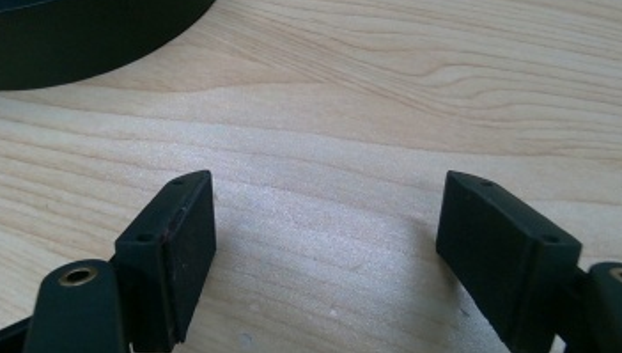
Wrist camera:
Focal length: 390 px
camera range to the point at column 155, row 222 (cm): 6.8
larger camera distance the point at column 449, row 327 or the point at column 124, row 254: point at column 449, row 327
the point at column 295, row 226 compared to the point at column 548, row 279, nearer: point at column 548, row 279
